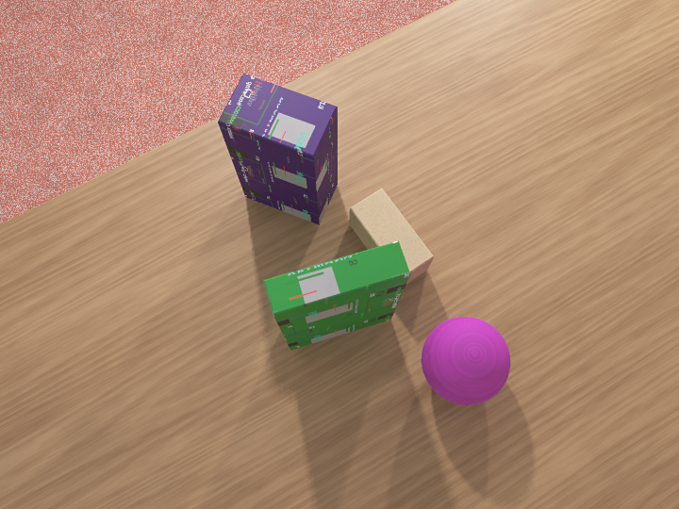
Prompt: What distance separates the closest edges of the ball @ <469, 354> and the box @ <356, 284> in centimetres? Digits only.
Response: 2.7

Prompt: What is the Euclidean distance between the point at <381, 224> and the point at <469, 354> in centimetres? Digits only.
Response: 10.8

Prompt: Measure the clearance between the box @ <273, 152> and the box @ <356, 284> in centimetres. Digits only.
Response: 6.5

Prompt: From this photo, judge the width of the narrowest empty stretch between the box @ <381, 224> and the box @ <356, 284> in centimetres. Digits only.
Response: 1.1

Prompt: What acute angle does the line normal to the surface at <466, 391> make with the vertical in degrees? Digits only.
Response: 52

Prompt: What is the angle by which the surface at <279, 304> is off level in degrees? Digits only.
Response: 0

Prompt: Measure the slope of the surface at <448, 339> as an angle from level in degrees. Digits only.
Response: 39

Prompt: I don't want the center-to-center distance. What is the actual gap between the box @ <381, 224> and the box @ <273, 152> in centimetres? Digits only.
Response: 2.0

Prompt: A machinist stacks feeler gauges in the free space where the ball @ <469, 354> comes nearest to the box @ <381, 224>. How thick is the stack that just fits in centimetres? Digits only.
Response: 3.9

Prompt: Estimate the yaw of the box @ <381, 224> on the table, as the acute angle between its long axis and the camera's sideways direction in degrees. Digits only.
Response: 56

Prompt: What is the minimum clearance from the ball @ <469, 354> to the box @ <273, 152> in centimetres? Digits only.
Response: 11.4

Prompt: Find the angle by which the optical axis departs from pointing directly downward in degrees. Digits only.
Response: 18

